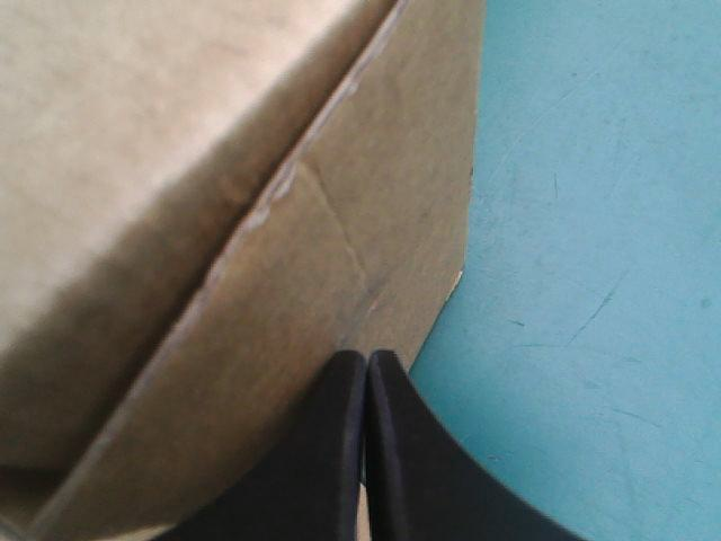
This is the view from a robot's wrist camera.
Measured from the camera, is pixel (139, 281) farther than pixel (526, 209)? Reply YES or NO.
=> NO
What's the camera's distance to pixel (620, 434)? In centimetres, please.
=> 21.8
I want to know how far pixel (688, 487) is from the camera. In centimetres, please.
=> 20.9
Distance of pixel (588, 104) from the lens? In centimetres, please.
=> 25.4
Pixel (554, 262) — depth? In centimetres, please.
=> 24.0
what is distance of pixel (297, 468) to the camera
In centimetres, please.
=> 7.5
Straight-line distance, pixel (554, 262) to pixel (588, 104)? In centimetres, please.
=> 7.5
